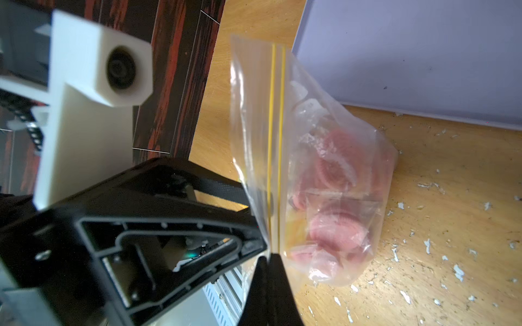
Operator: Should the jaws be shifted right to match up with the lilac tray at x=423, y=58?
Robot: Yep
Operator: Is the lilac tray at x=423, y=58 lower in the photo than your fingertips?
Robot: Nope
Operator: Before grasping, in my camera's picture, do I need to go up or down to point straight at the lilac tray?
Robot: up
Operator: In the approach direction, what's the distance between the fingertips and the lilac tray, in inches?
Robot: 6
